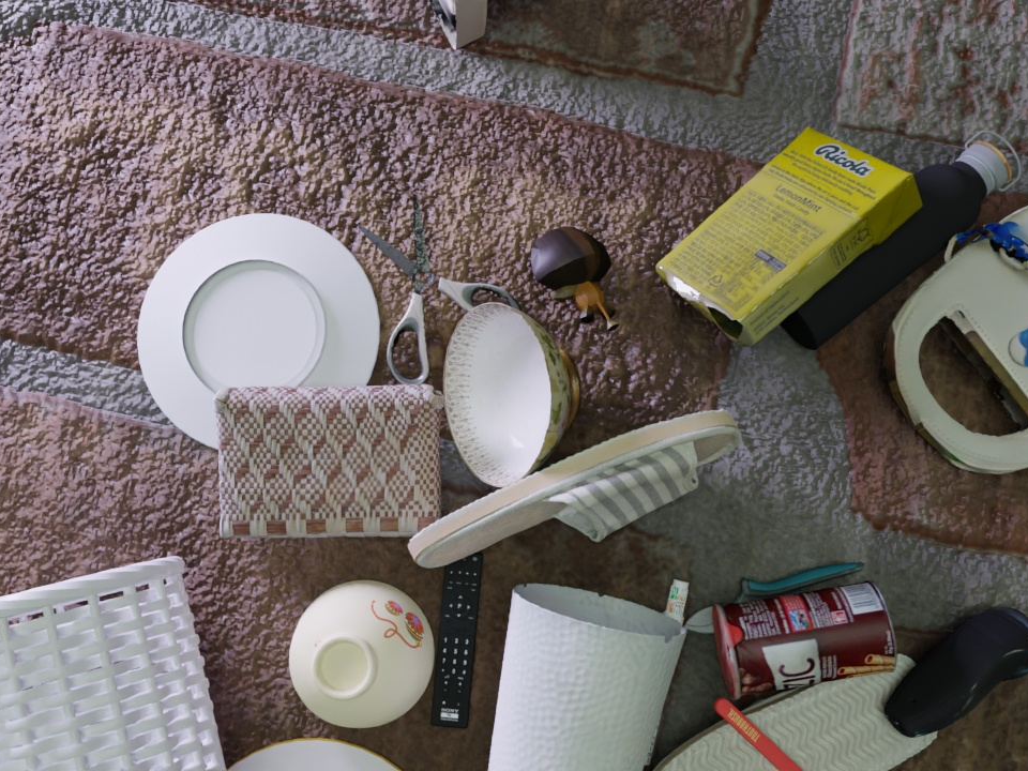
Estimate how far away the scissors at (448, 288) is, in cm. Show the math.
Edges: (413, 197), (407, 384)
Physical size parallel to the image plane ≈ 15.8 cm
Size in pixels = √((413 − 407)² + (384 − 197)²) = 187 px
Focal length ≈ 980 px
Distance = focal length × physical size ÷ size in pixels = 980 × 15.8 ÷ 187 = 82.8 cm
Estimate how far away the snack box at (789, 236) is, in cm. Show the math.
Edges: (703, 315), (876, 157)
Physical size parallel to the image plane ≈ 18.5 cm
Size in pixels = √((876 − 703)² + (315 − 157)²) = 234 px
Distance = focal length × physical size ÷ size in pixels = 980 × 18.5 ÷ 234 = 77.5 cm
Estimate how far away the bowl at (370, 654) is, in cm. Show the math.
Edges: (361, 580), (361, 728)
Physical size parallel to the image plane ≈ 11.6 cm
Size in pixels = 728 − 580 = 148 px
Distance = focal length × physical size ÷ size in pixels = 980 × 11.6 ÷ 148 = 76.8 cm
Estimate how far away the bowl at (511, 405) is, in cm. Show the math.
Edges: (501, 302), (501, 488)
Physical size parallel to the image plane ≈ 14.7 cm
Size in pixels = 488 − 302 = 186 px
Distance = focal length × physical size ÷ size in pixels = 980 × 14.7 ÷ 186 = 77.5 cm
